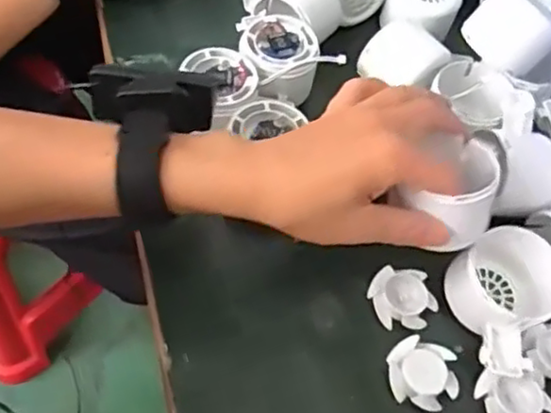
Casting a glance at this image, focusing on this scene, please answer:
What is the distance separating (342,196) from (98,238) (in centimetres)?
44.5

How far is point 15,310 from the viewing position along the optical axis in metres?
0.956

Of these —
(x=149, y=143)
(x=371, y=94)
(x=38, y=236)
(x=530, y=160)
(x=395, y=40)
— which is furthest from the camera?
(x=38, y=236)

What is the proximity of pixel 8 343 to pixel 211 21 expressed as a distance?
0.677 metres

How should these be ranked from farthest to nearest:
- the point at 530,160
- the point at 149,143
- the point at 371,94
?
the point at 530,160 → the point at 371,94 → the point at 149,143

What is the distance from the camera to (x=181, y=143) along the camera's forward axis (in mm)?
335

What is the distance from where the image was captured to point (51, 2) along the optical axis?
0.483 metres

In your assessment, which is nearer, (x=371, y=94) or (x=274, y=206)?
(x=274, y=206)

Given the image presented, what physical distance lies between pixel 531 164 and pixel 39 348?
2.826ft

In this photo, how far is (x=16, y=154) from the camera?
320 millimetres

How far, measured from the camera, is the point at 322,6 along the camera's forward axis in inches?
19.93

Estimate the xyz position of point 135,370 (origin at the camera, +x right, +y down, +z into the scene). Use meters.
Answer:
(-0.234, 0.272, 1.089)

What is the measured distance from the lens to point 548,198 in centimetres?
43.7

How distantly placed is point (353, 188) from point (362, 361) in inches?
5.91

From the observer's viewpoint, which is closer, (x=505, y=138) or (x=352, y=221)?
(x=352, y=221)

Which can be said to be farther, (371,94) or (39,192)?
(371,94)

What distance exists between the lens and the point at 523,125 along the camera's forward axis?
43.4cm

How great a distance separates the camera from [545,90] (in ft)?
1.590

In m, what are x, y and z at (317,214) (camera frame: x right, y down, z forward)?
(0.021, 0.004, 0.335)

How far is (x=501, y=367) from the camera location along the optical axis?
0.386 meters

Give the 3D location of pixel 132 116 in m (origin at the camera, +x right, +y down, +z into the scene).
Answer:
(-0.077, -0.049, 0.344)

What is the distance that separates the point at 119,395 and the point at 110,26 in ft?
2.286

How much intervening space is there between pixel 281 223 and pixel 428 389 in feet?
0.458
